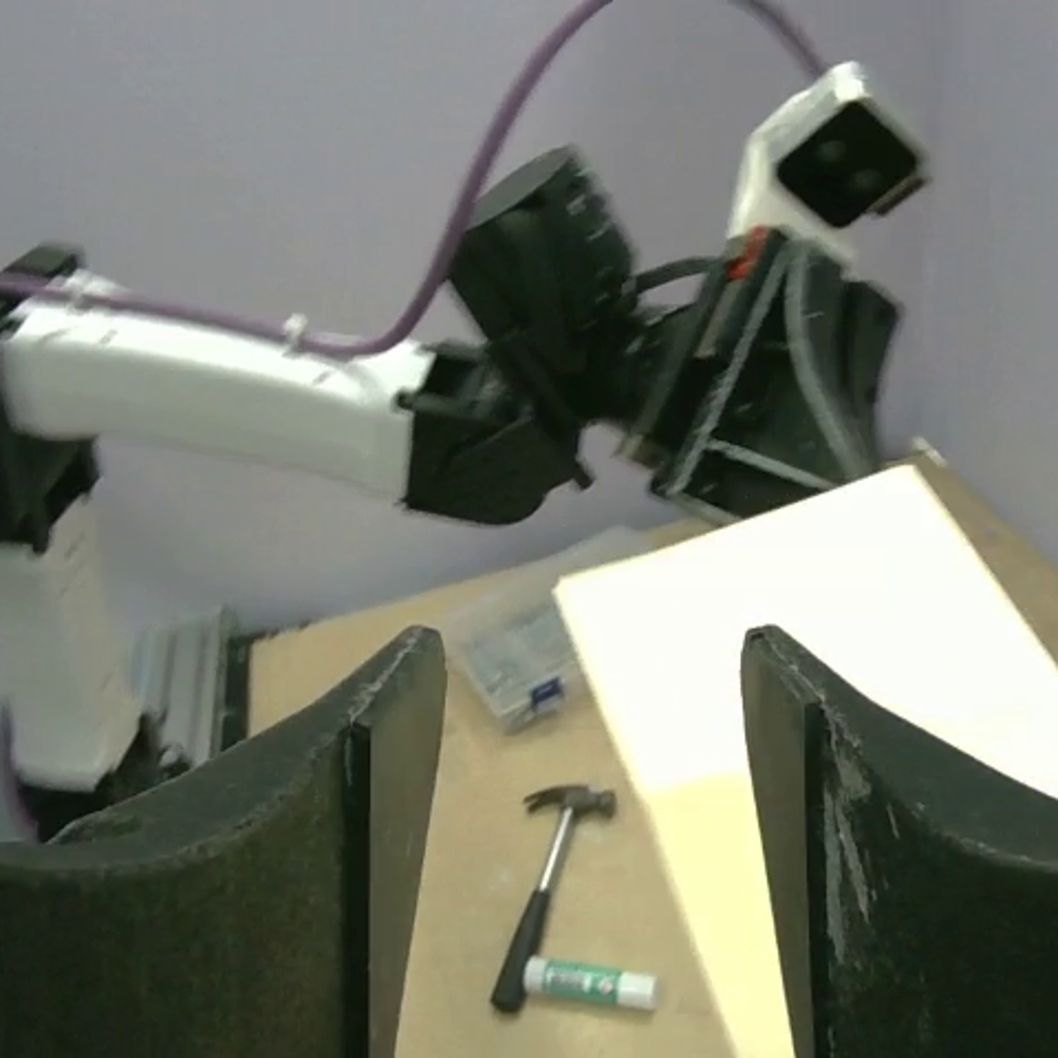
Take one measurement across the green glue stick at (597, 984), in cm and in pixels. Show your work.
Real size ~ 8.3 cm
Endpoints: (525, 974), (658, 994)
Size in pixels = sqrt((658 - 525)**2 + (994 - 974)**2) = 134 px
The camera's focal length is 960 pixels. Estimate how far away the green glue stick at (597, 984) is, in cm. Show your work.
Depth = focal length * real size / size in pixels = 960 * 8.3 / 134 = 59.5 cm
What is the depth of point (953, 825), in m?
0.081
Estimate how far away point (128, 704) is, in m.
0.613
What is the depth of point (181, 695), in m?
0.857
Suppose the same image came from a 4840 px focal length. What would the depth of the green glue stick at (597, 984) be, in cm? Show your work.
Depth = focal length * real size / size in pixels = 4840 * 8.3 / 134 = 299.8 cm
